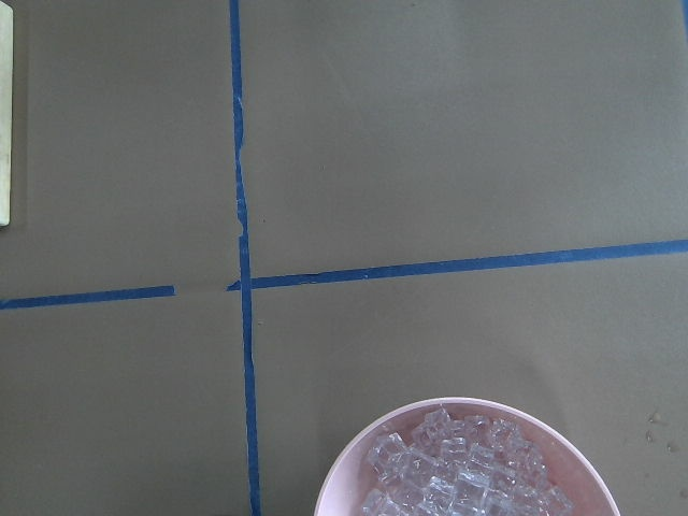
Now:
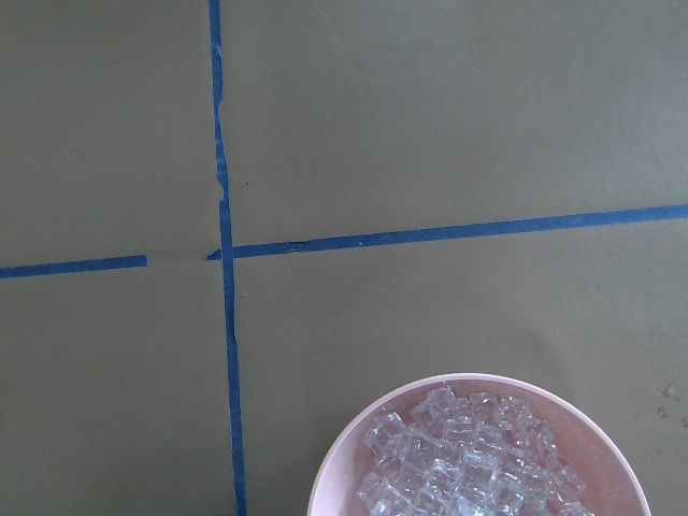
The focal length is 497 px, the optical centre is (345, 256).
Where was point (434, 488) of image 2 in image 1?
[431, 504]
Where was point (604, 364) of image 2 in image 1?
[593, 391]
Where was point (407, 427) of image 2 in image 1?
[408, 447]
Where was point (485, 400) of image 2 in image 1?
[479, 422]
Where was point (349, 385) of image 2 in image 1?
[356, 407]
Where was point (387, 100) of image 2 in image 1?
[390, 146]
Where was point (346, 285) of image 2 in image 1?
[353, 314]
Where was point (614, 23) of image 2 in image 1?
[598, 74]
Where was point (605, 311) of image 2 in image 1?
[594, 340]
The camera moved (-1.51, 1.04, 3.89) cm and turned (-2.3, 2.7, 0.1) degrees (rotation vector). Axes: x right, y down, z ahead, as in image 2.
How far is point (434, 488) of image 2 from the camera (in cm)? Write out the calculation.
Match in image 1: (431, 504)
Lens distortion: small
Without the rotation = (431, 504) rotated by (2.3, -2.7, -0.1) degrees = (406, 478)
Shift in x = 406 - 434 = -28 px
Pixels from centre = 406 - 345 = 61 px
Depth = (focal length * move right - pixels from centre * move ahead) / shift = (497 * (-1.51) - 61 * 3.89) / (-28) = (-750.47 - 237.29) / (-28) = -987.76 / (-28) = 35.3 cm
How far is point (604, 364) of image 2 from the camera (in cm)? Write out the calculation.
Match in image 1: (593, 391)
Lens distortion: small
Without the rotation = (593, 391) rotated by (2.3, -2.7, -0.1) degrees = (562, 367)
Shift in x = 562 - 604 = -42 px
Pixels from centre = 562 - 345 = 217 px
Depth = (focal length * move right - pixels from centre * move ahead) / shift = (497 * (-1.51) - 217 * 3.89) / (-42) = (-750.47 - 844.13) / (-42) = -1594.6 / (-42) = 38.0 cm
